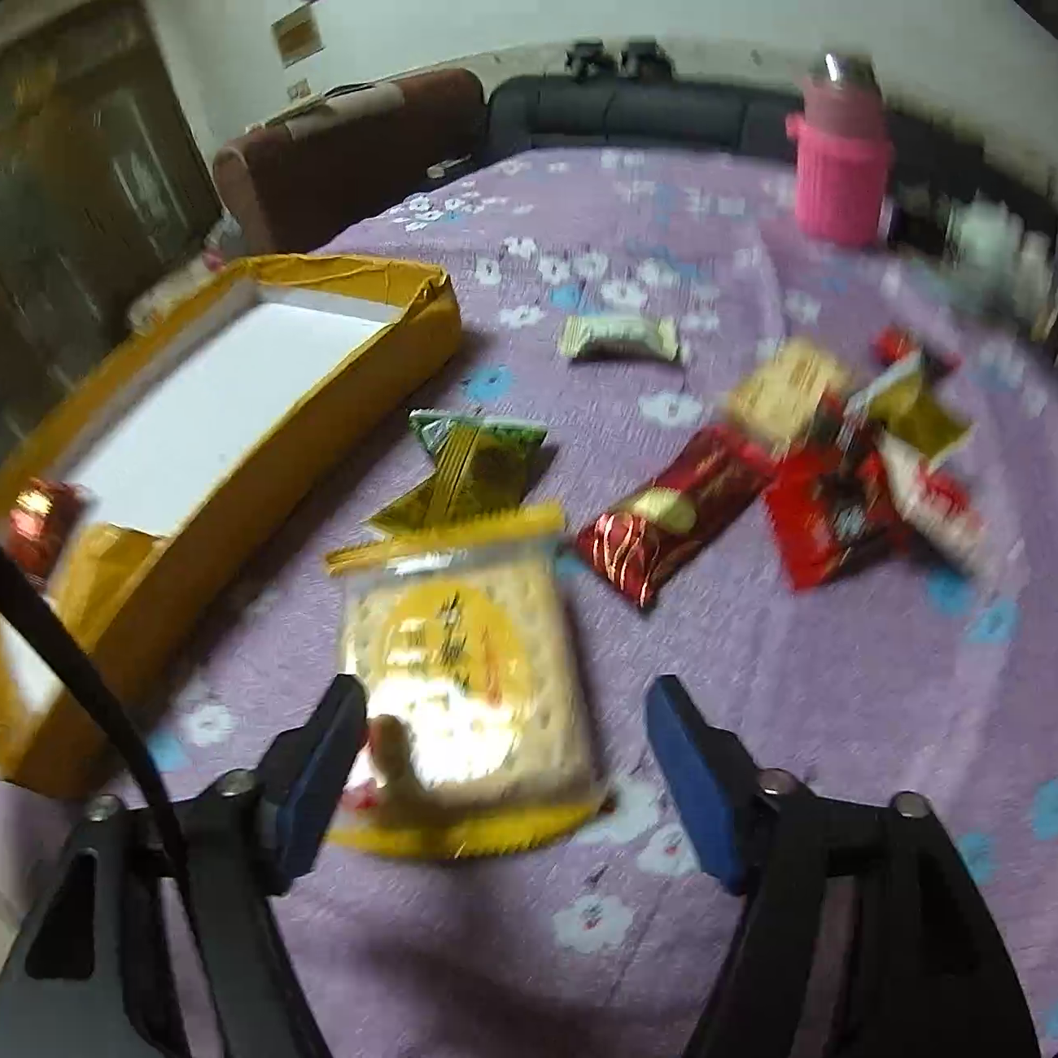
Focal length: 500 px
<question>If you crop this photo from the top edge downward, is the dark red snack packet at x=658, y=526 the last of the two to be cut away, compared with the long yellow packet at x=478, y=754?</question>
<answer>no</answer>
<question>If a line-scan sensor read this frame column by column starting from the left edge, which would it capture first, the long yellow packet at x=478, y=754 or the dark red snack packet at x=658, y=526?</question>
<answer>the long yellow packet</answer>
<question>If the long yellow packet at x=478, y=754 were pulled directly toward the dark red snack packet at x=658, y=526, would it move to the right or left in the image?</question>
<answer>right</answer>
